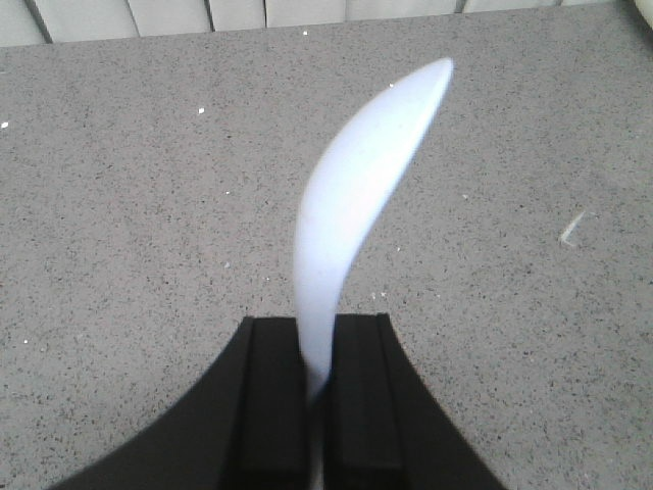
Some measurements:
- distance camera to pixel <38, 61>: 55cm
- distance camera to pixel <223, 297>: 40cm
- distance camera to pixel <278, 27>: 58cm
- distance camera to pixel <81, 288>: 40cm
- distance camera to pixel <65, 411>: 35cm
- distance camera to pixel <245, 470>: 7cm
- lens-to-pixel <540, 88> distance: 53cm
